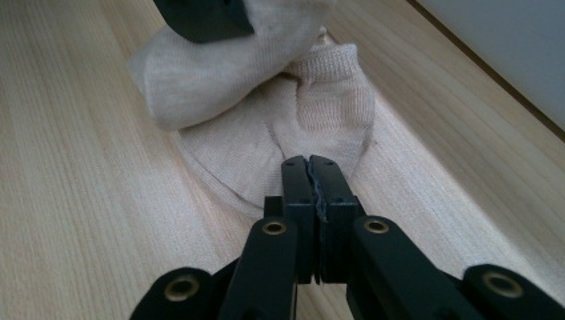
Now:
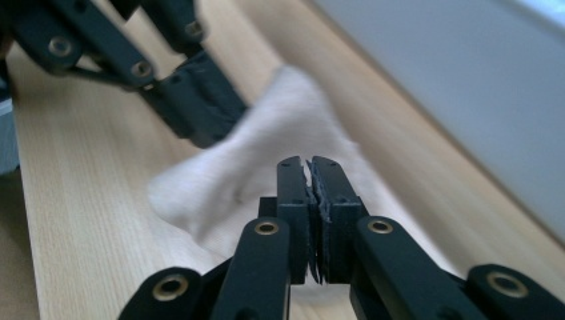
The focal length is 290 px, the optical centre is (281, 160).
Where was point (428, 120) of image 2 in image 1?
[447, 38]
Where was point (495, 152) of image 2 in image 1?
[534, 63]
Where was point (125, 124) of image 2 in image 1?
[87, 51]
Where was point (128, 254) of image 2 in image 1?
[92, 195]
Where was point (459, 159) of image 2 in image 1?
[483, 81]
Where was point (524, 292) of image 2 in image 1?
on the gripper
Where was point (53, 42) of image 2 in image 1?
out of view
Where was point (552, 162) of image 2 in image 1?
out of view
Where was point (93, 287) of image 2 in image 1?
[52, 233]
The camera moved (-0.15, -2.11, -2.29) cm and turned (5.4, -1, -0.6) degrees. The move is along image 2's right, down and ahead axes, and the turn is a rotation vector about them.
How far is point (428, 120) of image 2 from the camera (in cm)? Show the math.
Same point in image 1: (447, 38)
Lens distortion: small
With the camera's turn undone = (447, 38) rotated by (-5.4, 1, 0.6) degrees = (449, 70)
Shift in y = 70 - 120 = -50 px
Pixels from centre = 70 - 160 = -90 px
Depth = (focal length * move down - pixels from centre * move ahead) / shift = (290 * (-2.11) - (-90) * (-2.29)) / (-50) = (-611.9 - 206.1) / (-50) = -818 / (-50) = 16.4 cm
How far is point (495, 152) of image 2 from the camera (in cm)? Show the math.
Same point in image 1: (534, 63)
Lens distortion: small
With the camera's turn undone = (534, 63) rotated by (-5.4, 1, 0.6) degrees = (537, 94)
Shift in y = 94 - 152 = -58 px
Pixels from centre = 94 - 160 = -66 px
Depth = (focal length * move down - pixels from centre * move ahead) / shift = (290 * (-2.11) - (-66) * (-2.29)) / (-58) = (-611.9 - 151.14) / (-58) = -763.04 / (-58) = 13.2 cm
